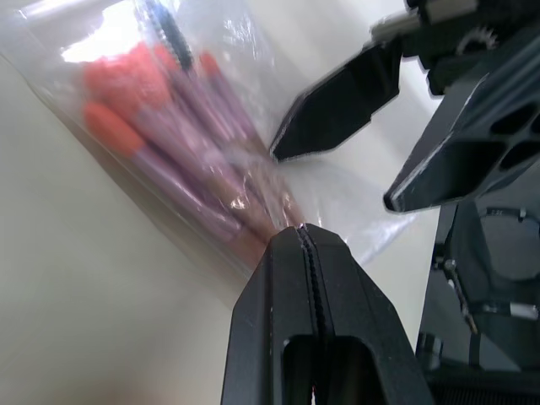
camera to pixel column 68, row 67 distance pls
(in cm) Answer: Looks like 9.8 centimeters.
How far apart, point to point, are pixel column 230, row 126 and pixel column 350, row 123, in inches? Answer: ~2.4 inches
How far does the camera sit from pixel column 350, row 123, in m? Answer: Roughly 0.154 meters.
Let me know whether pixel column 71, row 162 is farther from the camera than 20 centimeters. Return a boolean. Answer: False
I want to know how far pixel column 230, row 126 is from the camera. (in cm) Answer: 12.4 centimeters, roughly.
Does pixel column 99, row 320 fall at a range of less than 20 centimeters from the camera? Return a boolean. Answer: True
